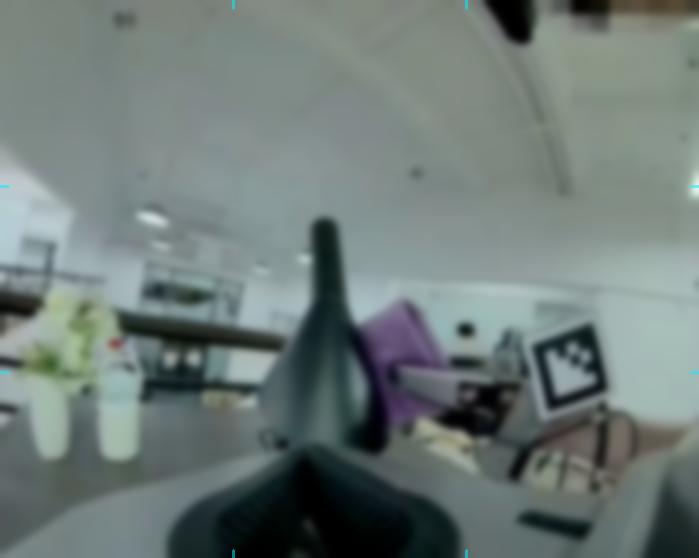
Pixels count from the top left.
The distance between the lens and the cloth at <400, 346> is 0.24 m.
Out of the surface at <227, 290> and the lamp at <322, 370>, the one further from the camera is the surface at <227, 290>.
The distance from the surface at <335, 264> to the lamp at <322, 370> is 0.14 m.
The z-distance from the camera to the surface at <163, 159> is 3.06 m.
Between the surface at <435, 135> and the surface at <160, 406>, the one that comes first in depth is the surface at <160, 406>.
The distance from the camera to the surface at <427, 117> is 2.62 m.
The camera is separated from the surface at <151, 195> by 3.79 m.
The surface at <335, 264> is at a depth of 0.31 m.
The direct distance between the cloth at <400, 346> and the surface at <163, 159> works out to 4.54 m.
